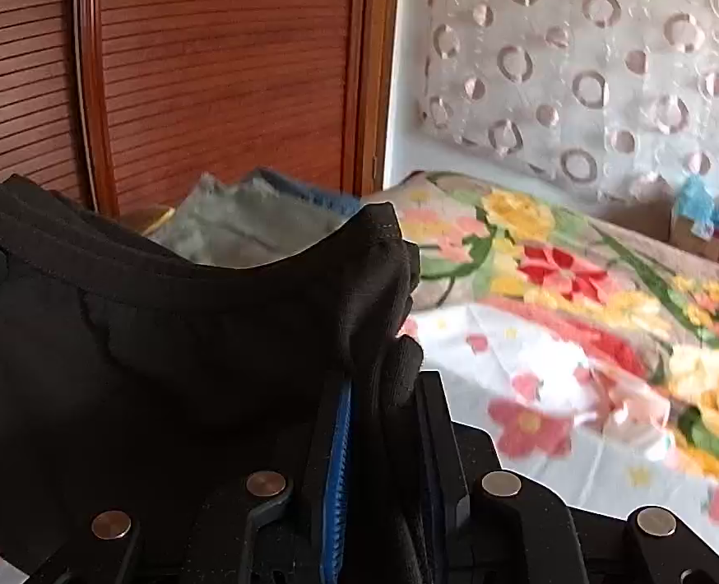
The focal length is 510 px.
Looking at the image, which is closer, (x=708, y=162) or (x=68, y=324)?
(x=68, y=324)

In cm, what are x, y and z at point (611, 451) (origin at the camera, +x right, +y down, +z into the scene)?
(17.1, 11.2, 30.9)

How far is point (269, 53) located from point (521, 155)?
4.295 feet

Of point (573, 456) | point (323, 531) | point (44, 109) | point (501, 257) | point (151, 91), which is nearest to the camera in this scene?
point (323, 531)

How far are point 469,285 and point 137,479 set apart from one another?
866 millimetres

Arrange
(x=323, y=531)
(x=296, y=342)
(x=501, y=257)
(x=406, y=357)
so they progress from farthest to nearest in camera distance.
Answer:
(x=501, y=257), (x=296, y=342), (x=406, y=357), (x=323, y=531)

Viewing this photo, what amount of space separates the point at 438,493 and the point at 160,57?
91.0 centimetres

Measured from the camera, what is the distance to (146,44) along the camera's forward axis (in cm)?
75.2

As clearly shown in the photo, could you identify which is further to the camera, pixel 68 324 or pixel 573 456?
pixel 573 456

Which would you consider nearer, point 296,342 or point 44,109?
point 296,342

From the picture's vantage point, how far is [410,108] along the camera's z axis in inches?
86.94

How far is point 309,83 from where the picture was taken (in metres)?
1.11

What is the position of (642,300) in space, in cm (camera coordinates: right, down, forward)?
(59.9, 2.5, 96.9)

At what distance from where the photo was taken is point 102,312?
16.7 cm

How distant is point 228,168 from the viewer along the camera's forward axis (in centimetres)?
103.3

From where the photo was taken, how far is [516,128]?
193.6cm

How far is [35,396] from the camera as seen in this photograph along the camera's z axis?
15.8 centimetres

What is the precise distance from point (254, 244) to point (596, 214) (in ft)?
6.10

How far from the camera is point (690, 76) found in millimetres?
1412

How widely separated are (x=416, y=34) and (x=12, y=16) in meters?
1.80

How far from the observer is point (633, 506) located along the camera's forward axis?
27.2 cm

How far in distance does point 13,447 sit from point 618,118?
6.491 feet

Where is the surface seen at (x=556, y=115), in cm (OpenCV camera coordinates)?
(76.4, -68.1, 180.2)
